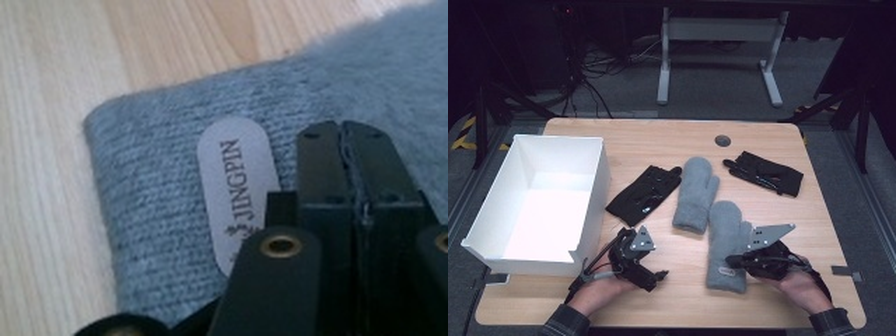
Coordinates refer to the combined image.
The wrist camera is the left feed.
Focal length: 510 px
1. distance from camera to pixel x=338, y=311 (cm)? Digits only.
7.7
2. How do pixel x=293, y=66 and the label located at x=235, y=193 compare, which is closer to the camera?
label located at x=235, y=193
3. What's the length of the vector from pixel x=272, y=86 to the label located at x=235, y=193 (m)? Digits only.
0.036
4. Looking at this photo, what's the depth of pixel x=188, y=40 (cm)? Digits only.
16.4
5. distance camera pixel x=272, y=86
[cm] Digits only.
13.6
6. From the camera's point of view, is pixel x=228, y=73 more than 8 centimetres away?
yes
